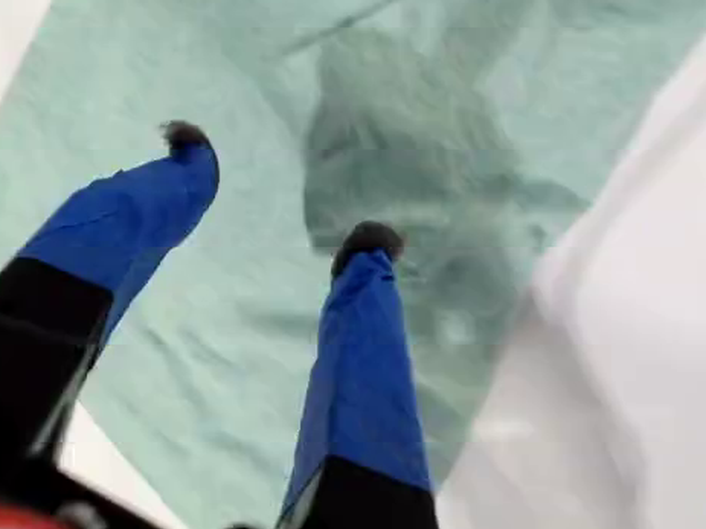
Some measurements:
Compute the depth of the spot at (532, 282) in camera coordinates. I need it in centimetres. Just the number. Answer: 24.4
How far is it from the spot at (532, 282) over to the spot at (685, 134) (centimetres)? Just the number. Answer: 6.2
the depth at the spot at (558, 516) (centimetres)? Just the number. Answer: 27.4
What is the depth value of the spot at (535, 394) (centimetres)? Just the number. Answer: 26.0
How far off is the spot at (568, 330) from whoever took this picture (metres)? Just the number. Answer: 0.244
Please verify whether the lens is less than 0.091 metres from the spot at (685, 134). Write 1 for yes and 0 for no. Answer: 0
